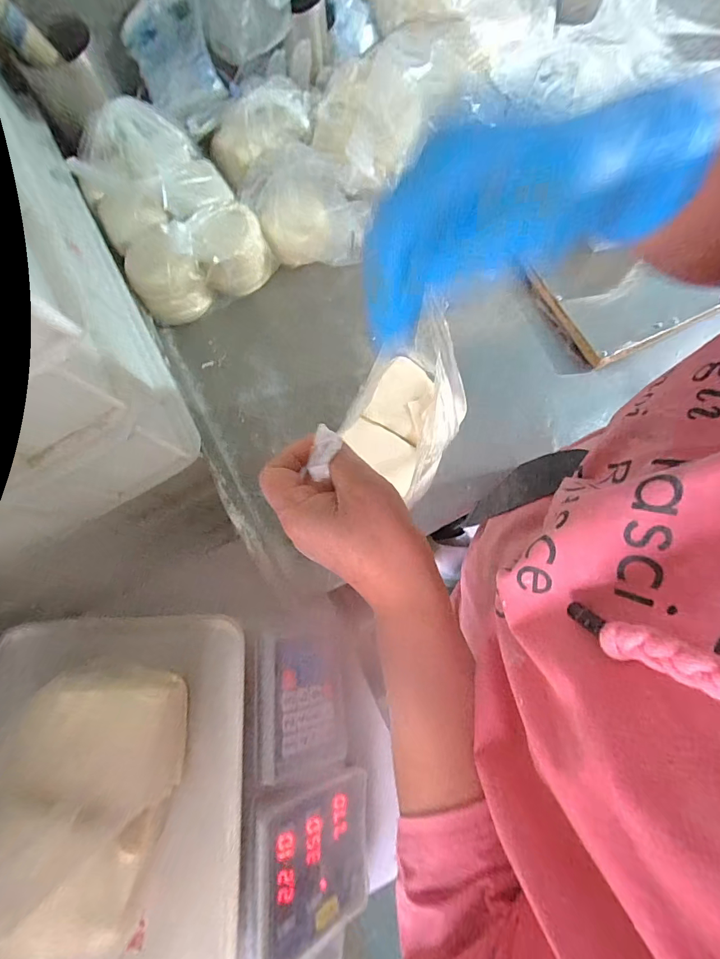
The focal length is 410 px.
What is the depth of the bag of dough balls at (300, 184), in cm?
57.7
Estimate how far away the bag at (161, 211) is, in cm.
54.8
